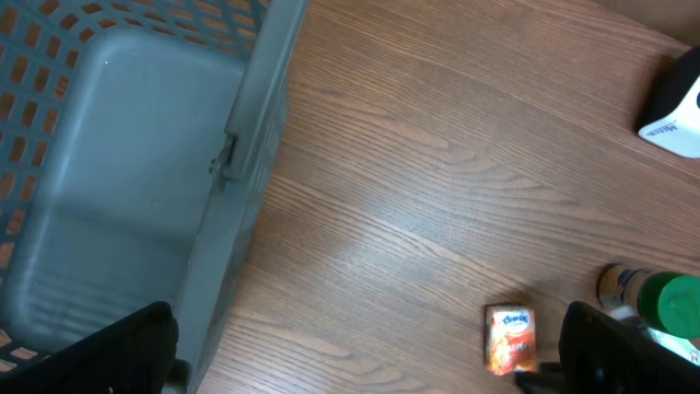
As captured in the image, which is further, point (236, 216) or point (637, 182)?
point (637, 182)

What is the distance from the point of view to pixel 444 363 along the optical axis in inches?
17.03

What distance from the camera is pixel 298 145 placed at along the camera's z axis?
43.3cm

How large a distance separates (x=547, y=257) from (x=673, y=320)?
0.13 metres

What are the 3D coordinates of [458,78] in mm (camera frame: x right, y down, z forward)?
(136, -152, 450)

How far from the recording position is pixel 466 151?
1.464ft

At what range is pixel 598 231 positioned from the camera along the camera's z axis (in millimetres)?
452

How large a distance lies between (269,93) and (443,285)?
1.157 ft

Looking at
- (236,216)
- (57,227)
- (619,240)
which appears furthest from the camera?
(619,240)

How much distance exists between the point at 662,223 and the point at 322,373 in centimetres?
47.6

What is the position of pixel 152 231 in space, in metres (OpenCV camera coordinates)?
(-0.226, 0.038, 0.401)

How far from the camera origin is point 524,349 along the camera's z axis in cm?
41.2

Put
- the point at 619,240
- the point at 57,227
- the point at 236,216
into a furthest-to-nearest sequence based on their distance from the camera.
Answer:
the point at 619,240, the point at 57,227, the point at 236,216

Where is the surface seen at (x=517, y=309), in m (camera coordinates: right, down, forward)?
(0.197, 0.132, 0.420)

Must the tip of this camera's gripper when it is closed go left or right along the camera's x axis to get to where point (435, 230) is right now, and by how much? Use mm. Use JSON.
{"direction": "right", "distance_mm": 105}

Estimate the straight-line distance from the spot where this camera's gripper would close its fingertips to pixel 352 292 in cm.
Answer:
34.4

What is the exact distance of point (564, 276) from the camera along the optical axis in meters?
0.45

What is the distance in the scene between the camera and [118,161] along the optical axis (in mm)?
402

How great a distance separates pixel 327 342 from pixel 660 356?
401 mm

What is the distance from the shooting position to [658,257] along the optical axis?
1.496 ft

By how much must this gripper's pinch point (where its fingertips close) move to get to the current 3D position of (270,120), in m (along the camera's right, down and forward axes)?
(-0.036, -0.069, 0.068)

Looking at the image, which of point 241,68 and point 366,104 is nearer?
point 241,68

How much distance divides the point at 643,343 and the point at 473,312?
401 millimetres

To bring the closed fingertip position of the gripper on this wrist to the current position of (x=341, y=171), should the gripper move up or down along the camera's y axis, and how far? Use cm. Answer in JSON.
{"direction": "up", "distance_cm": 6.6}

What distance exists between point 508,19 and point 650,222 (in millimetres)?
323

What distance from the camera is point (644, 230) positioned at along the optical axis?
456 millimetres
